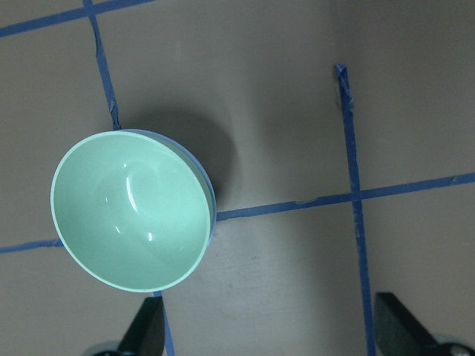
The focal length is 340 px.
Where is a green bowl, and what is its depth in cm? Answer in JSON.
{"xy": [134, 202], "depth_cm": 38.8}
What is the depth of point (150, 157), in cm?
37.1
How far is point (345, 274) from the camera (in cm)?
40.0
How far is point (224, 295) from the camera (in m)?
0.41
